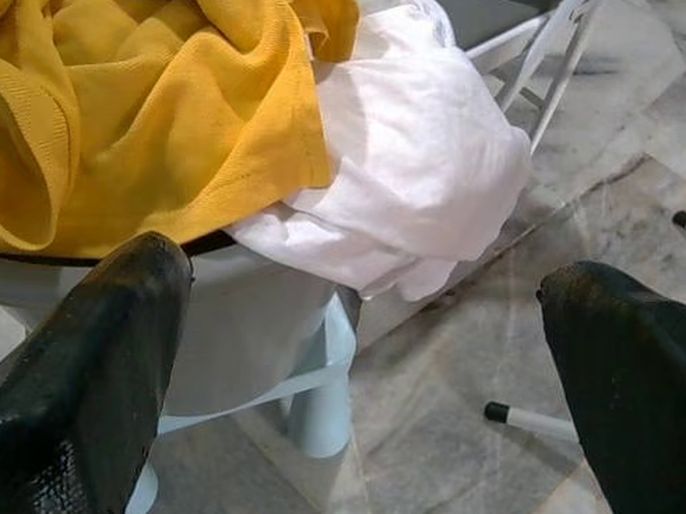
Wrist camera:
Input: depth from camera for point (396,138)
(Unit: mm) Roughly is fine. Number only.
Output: 255
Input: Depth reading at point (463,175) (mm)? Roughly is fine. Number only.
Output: 259
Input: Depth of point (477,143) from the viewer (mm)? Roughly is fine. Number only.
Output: 270
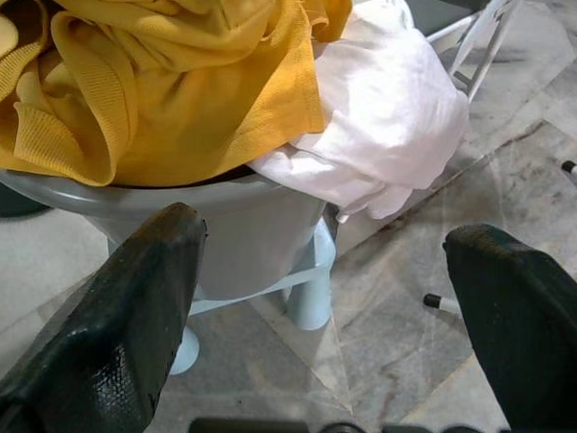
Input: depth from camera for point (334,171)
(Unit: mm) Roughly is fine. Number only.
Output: 215
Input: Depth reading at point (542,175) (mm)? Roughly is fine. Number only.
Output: 974
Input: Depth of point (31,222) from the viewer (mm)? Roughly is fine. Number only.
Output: 854
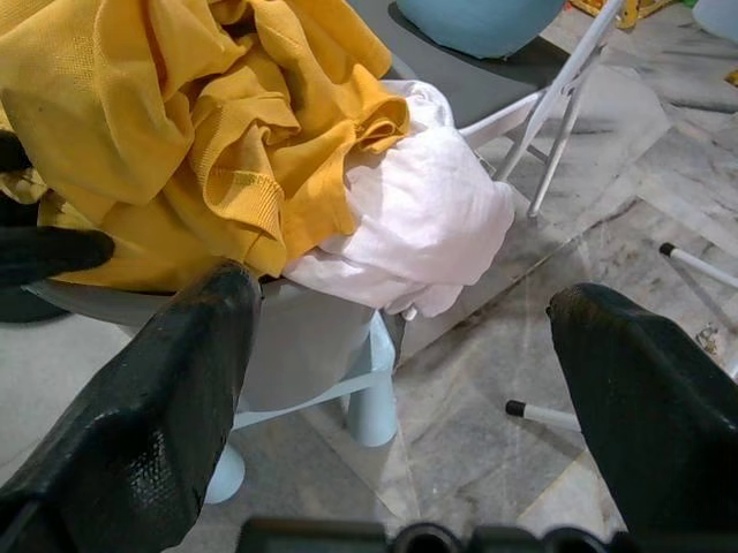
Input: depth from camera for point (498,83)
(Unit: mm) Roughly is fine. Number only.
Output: 693
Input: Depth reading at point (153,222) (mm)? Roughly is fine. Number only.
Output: 245
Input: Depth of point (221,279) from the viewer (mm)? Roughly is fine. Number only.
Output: 88
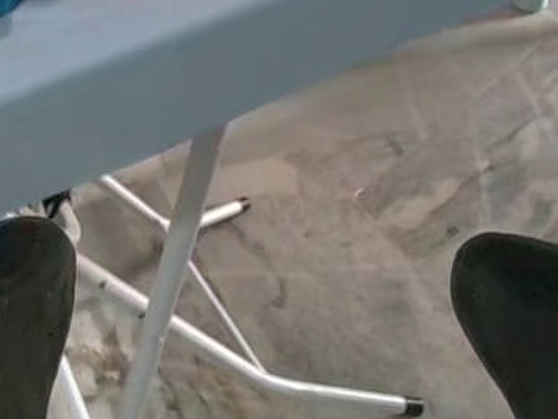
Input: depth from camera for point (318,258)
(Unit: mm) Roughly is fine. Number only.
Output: 1102
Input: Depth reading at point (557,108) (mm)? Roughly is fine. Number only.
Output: 1342
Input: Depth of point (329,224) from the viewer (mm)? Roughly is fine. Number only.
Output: 1158
